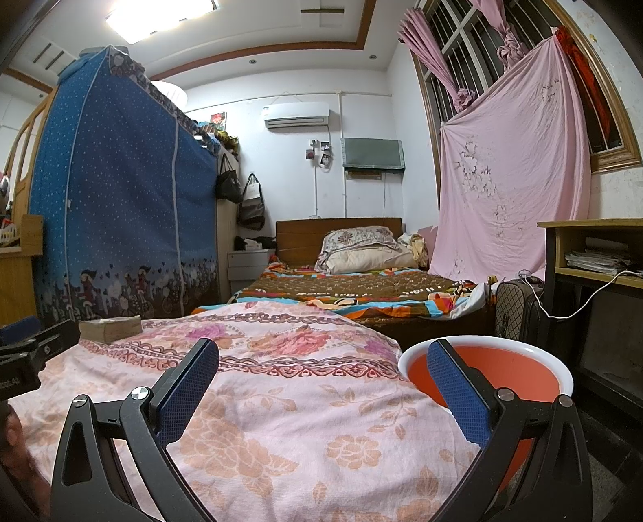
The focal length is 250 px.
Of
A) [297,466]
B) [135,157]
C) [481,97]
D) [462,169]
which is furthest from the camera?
[462,169]

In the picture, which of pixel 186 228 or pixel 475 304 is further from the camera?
pixel 186 228

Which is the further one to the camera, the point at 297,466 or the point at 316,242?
the point at 316,242

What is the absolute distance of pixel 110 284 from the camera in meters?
0.746

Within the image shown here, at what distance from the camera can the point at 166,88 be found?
1052mm

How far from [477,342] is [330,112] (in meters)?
3.105

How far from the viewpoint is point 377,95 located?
107.99 inches

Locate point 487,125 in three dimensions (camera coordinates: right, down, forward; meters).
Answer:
(1.022, -0.846, 1.124)

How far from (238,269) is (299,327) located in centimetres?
211.0

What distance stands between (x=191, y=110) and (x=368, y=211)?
2830 millimetres

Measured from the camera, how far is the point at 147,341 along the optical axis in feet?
0.975

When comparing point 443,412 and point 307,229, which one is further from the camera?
point 307,229

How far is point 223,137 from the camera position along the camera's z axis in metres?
2.331

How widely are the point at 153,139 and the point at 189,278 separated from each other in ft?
2.915

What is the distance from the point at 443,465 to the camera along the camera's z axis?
0.347ft

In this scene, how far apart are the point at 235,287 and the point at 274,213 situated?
973 millimetres

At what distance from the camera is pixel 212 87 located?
2700 millimetres

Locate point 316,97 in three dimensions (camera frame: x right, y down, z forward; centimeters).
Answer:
(-6.3, -210.4, 272.9)

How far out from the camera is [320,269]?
235.6 cm

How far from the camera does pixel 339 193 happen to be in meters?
2.810

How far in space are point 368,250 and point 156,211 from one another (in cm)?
173.2

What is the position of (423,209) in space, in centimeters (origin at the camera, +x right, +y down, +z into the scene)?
(100.3, -51.4, 230.1)

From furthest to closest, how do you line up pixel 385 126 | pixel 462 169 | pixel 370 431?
pixel 385 126, pixel 462 169, pixel 370 431
